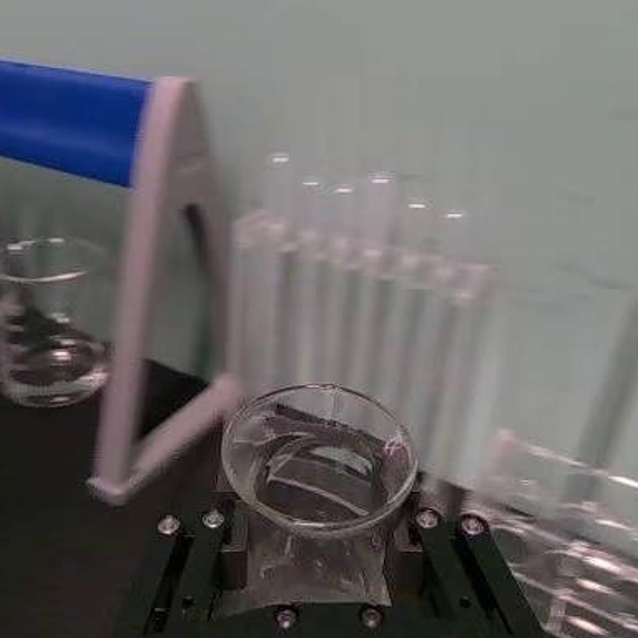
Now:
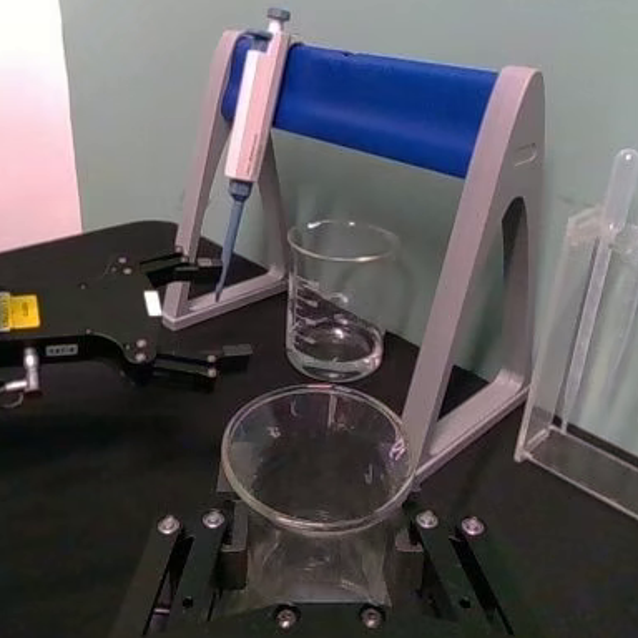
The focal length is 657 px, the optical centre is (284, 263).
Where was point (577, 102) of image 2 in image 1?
[249, 110]
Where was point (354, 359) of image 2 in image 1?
[75, 379]
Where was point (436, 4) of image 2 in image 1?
[118, 16]
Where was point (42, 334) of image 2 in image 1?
out of view
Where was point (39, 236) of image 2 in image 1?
out of view
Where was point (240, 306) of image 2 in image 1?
out of view
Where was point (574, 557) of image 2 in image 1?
hidden
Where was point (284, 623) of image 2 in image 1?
on the gripper
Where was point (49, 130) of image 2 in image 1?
out of view
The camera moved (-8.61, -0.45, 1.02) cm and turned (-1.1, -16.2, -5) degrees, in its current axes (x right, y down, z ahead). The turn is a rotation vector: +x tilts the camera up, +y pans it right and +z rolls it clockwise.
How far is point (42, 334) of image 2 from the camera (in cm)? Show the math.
Match in image 1: out of view, so can't triangulate
Depth ≈ 36.6 cm
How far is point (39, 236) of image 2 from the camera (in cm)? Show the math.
Match in image 1: out of view, so can't triangulate
Depth ≈ 111.1 cm
